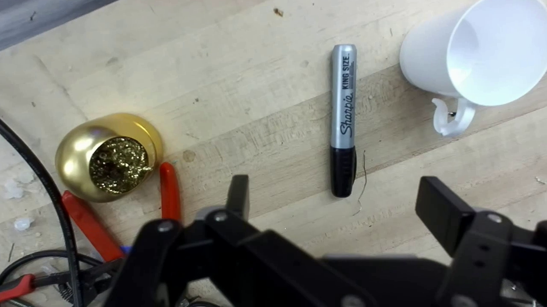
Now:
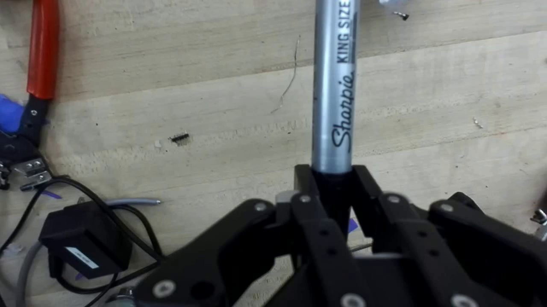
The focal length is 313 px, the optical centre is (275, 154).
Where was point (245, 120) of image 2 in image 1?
[331, 224]
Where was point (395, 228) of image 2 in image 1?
on the gripper
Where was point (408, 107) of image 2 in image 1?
[471, 182]
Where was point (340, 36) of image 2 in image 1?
hidden
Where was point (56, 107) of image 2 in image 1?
hidden
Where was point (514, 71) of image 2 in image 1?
out of view
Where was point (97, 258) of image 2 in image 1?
out of view
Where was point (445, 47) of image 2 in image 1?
[494, 127]
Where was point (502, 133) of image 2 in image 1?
out of view
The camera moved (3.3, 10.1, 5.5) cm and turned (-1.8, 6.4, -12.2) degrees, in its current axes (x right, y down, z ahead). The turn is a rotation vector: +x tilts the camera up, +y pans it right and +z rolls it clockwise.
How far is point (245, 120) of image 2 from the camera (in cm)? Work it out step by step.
Match in image 1: (331, 224)
Lens distortion: small
Without the rotation = (331, 224) rotated by (1.8, -6.4, 12.2) degrees = (281, 219)
Parallax in y = 219 - 120 = 99 px
Pixels from centre = 219 - 154 = 65 px
Depth = (focal length × move down - pixels from centre × move ahead) / parallax = (313 × 10.1 - 65 × 5.5) / 99 = (3161.3 - 357.5) / 99 = 2803.8 / 99 = 28.3 cm
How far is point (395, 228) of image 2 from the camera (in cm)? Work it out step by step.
Match in image 1: it moves with the camera, so can't triangulate
Estimated depth ≈ 10.4 cm
